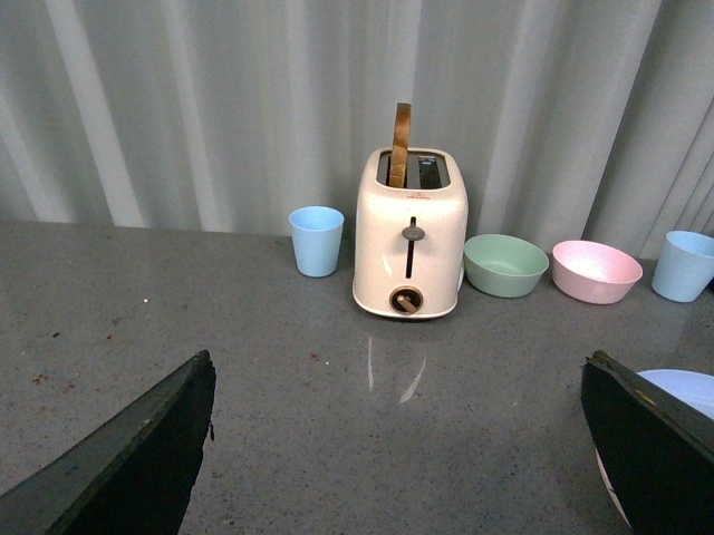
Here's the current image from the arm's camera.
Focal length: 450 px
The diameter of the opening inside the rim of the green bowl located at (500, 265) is 118 mm.
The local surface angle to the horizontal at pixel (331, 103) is 87°.
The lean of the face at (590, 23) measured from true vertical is 7°.
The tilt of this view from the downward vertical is 60°.
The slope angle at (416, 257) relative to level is 88°.
